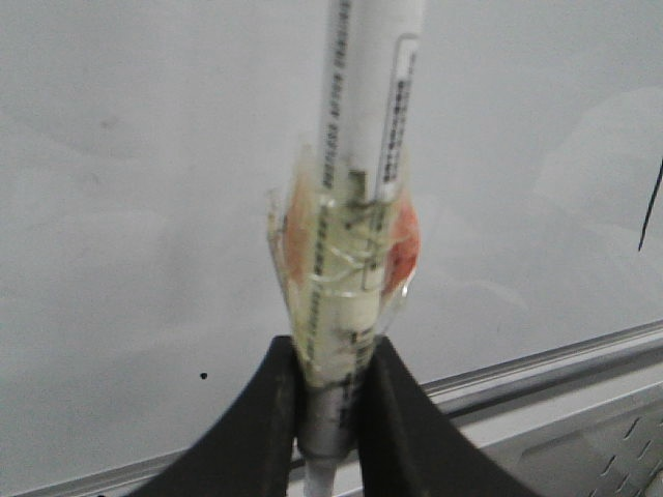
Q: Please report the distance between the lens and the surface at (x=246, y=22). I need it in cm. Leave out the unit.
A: 12.4
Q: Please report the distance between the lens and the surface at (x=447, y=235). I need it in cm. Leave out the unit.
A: 18.5
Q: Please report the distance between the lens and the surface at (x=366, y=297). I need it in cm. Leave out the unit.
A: 9.7
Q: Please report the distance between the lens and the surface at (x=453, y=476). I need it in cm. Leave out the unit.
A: 6.6
